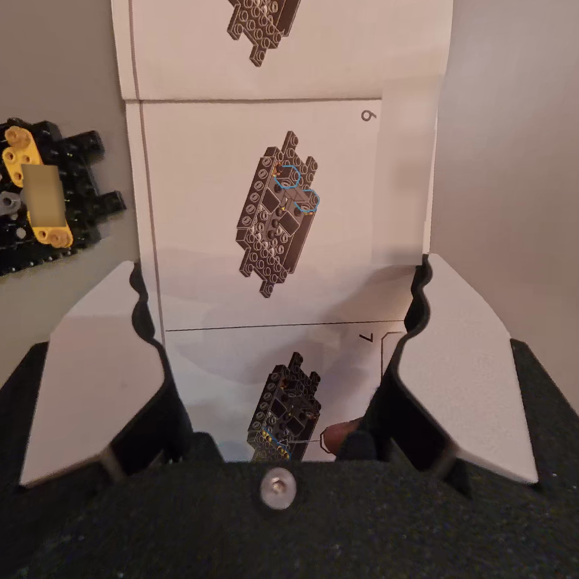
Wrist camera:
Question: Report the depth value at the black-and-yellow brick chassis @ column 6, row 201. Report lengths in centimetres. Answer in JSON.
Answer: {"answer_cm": 12.4}

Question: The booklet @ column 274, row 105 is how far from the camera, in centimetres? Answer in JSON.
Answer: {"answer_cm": 12.4}

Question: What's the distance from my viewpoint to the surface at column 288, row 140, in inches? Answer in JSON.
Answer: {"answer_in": 5.0}

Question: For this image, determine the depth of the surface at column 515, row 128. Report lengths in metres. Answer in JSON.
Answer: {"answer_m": 0.132}

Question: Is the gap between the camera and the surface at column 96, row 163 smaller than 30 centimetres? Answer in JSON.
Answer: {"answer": true}

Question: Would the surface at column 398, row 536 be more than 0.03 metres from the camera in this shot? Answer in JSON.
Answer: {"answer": true}

